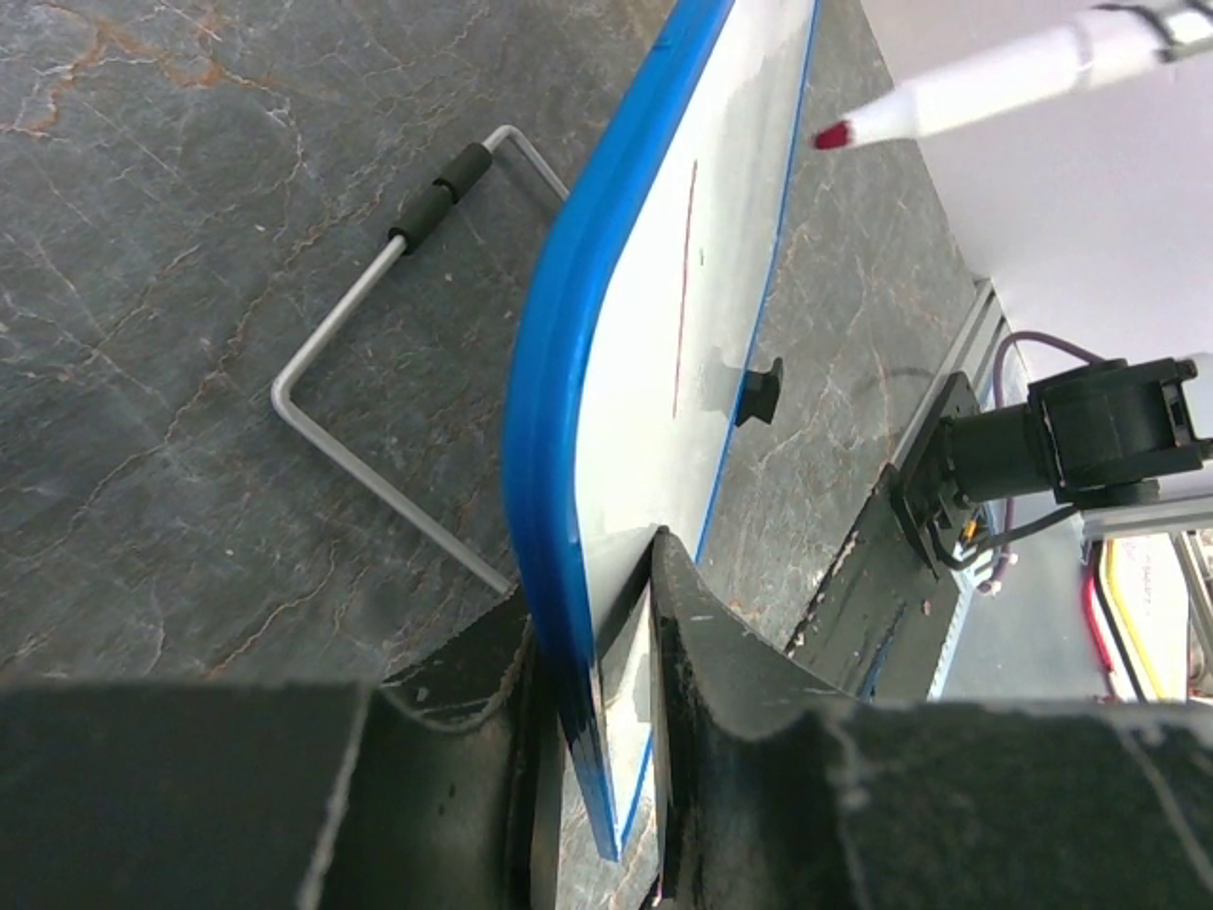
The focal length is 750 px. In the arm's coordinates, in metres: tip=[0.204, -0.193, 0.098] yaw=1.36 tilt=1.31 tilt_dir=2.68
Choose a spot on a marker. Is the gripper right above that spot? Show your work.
Marker: at (1113, 42)
Where the gripper would land: (386, 604)
Offset right in the image ≈ -0.004 m
Offset up in the image ≈ 0.050 m
Image right, in the arm's axes = (cos(yaw), sin(yaw)) = (cos(1.36), sin(1.36)) = (0.209, 0.978)
Image up, in the arm's axes = (-sin(yaw), cos(yaw)) = (-0.978, 0.209)
Move = offset right × image right + offset up × image up = -0.004 × (0.209, 0.978) + 0.050 × (-0.978, 0.209) = (-0.050, 0.007) m
Target = tip + move = (0.204, -0.193) + (-0.050, 0.007) = (0.154, -0.186) m
Length of the move = √((-0.050)² + 0.007²) = 0.050 m
Lined up (within 0.02 m)? 0.050 ≥ 0.02, so no
